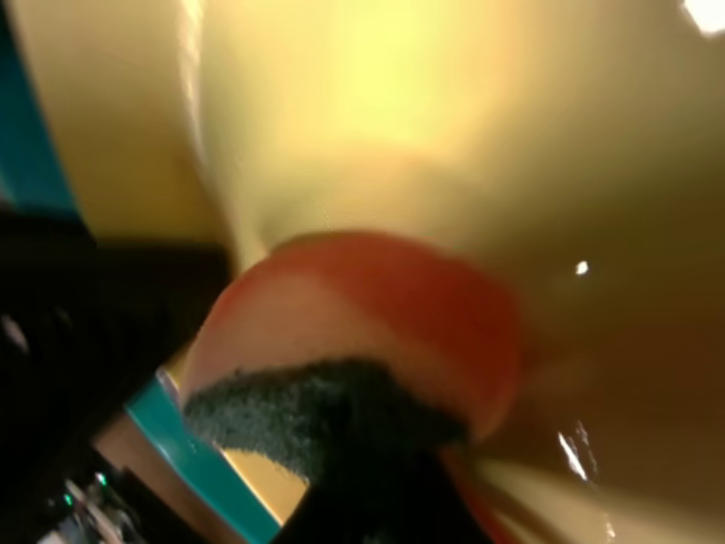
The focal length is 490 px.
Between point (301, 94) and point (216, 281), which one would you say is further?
point (216, 281)

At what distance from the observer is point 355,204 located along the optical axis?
0.256ft

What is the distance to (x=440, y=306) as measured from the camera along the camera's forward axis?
0.067 m

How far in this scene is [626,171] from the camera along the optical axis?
0.191 feet

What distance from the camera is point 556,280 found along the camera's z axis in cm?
6.8

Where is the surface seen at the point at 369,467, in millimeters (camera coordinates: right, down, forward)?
(1, 26, 66)

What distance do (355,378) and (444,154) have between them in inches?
1.26

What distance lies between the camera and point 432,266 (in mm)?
70

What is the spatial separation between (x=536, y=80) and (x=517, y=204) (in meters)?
0.016

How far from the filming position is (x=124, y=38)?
0.080 meters

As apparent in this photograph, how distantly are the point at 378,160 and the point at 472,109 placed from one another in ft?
0.055

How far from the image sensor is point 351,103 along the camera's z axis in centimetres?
6.8

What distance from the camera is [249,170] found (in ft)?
0.285

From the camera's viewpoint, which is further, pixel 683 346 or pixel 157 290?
pixel 157 290

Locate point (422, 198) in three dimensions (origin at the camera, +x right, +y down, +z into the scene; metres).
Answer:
(0.009, -0.011, 0.071)

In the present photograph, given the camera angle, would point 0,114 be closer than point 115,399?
No
